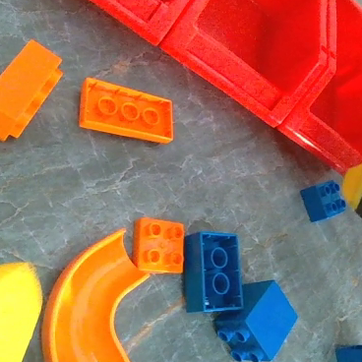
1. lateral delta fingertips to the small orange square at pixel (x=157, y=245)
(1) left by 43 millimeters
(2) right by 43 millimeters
1
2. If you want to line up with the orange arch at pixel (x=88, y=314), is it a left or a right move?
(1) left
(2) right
1
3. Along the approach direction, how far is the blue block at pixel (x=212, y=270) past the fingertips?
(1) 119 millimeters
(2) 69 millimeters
1
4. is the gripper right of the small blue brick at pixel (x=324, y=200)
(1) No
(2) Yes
1
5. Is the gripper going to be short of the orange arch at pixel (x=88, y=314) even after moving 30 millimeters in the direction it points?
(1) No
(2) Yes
2
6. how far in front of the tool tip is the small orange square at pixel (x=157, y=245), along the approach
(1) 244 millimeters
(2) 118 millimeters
2
